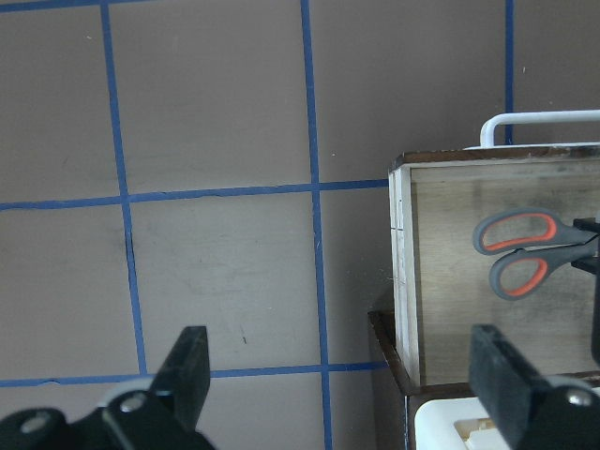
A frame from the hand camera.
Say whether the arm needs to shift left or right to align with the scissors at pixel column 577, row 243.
Right.
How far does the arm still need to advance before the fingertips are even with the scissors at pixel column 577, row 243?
0.228 meters.
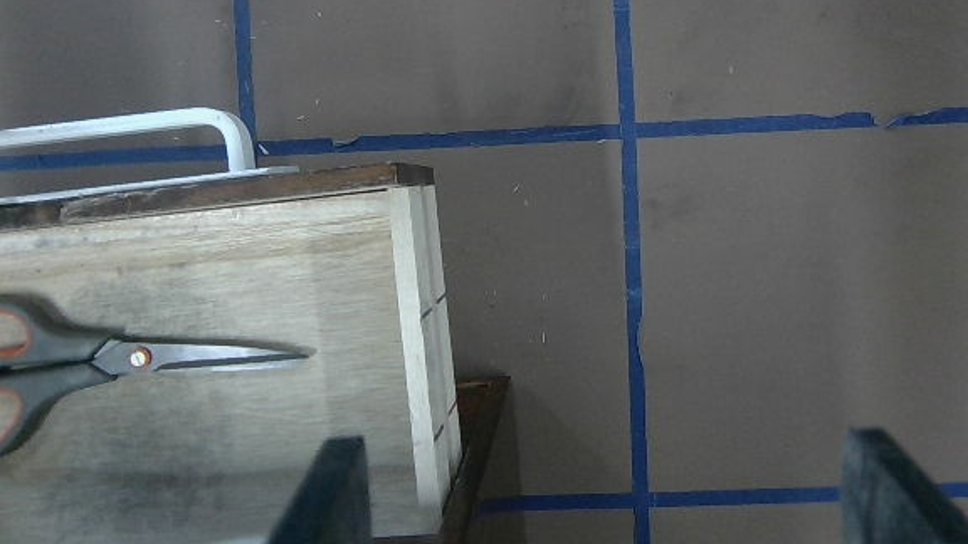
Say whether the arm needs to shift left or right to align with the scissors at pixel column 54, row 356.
Left.
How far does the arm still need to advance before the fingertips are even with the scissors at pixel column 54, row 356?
0.220 meters.
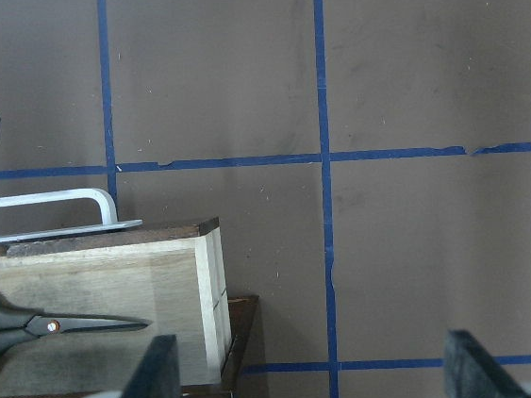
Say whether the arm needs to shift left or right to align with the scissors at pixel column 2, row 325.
Left.
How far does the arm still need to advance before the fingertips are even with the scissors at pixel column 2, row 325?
0.176 meters.
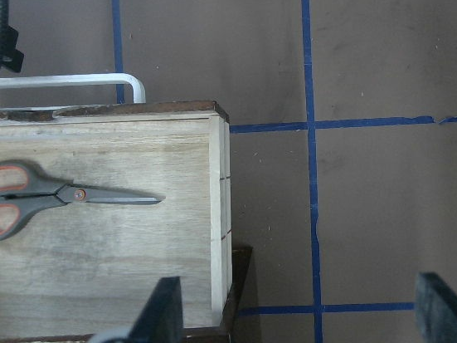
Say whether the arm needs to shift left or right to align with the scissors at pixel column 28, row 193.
Left.
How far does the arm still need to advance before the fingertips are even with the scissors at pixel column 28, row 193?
0.217 meters.
